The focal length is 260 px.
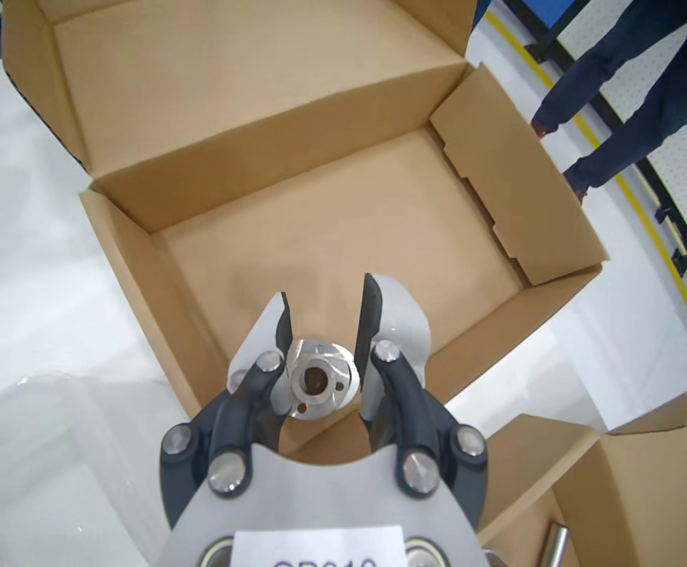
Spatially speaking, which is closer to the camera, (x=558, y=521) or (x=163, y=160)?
(x=163, y=160)

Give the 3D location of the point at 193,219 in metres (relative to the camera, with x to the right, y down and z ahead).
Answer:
(-0.118, -0.052, 0.212)

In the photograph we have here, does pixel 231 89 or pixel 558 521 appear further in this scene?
pixel 558 521

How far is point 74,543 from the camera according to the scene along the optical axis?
6.13 inches

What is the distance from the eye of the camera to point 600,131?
1.33m

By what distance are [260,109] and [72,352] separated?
0.22 metres

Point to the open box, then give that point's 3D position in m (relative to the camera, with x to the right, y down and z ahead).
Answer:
(333, 213), at (-0.002, -0.062, 0.237)

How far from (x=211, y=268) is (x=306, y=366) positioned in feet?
0.36

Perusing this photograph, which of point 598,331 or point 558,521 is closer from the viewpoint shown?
point 558,521

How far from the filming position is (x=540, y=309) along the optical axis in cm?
20.7

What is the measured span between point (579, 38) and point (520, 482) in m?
2.14

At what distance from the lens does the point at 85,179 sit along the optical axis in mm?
202

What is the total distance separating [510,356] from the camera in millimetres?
242

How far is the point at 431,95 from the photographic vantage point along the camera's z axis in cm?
24.4

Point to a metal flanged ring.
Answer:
(316,378)

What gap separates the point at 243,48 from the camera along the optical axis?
18.7cm

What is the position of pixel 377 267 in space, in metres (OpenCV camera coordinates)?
(0.039, -0.013, 0.235)

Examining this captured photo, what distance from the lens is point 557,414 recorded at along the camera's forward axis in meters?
0.24

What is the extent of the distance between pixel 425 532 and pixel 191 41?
303mm
